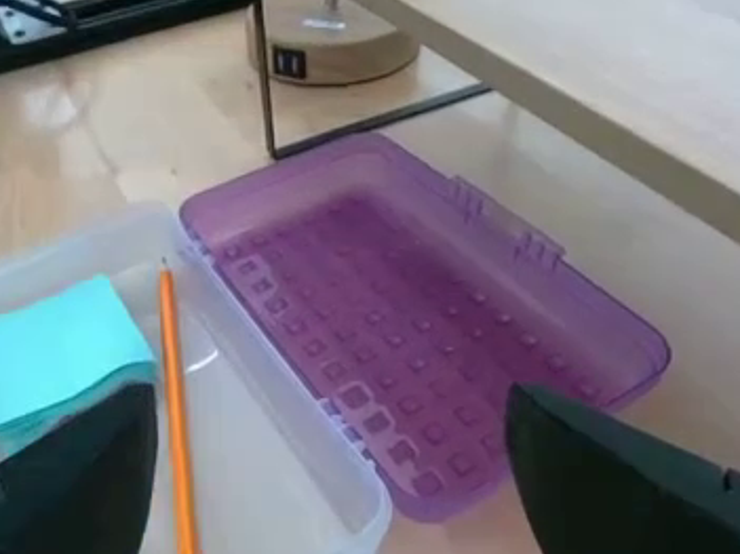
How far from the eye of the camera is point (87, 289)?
1.069 ft

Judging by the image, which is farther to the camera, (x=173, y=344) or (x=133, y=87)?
(x=133, y=87)

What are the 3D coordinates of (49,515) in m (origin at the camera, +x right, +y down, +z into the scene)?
(-0.031, 0.023, 0.062)

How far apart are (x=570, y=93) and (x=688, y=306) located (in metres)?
0.183

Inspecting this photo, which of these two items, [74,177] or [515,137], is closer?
[74,177]

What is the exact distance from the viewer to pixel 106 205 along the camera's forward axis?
0.408 metres

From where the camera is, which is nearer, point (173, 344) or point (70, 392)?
point (70, 392)

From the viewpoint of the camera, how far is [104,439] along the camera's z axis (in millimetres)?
78

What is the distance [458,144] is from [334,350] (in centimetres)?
19.7

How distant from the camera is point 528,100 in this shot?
22.5 centimetres

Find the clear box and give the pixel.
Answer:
(283, 521)

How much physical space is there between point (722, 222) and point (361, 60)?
37.1cm

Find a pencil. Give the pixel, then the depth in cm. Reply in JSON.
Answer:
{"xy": [173, 434], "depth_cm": 27.5}

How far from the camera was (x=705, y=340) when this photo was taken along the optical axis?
339 millimetres

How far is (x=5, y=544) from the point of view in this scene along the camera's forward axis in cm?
5.4

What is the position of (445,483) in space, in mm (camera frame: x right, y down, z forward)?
(29, 82, 274)

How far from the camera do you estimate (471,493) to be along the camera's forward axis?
272mm

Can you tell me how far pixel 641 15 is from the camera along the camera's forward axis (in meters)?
0.251

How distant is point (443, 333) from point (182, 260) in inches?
5.29
